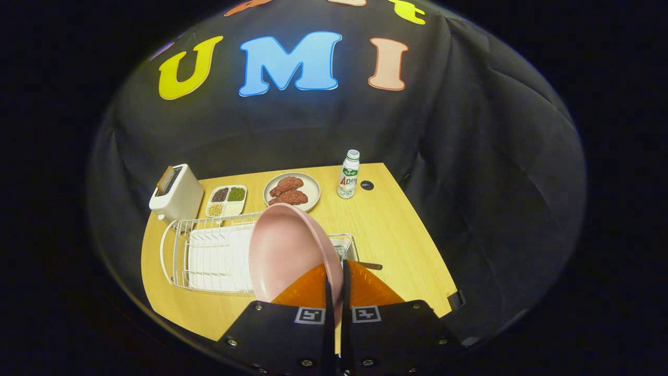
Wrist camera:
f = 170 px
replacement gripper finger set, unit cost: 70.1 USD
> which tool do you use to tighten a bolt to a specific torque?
A torque wrench
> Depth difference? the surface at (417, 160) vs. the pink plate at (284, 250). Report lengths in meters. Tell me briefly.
Estimated 0.690 m.
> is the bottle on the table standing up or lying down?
The bottle is standing upright.
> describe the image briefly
A gripper holds a pink dish over a wooden table with a dish rack, a white toaster, a divided food tray, a plate of brown food and a bottle, in front of a black cloth with colorful letters.
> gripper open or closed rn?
It's closed around the pink dish.
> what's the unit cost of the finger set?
70.1 USD
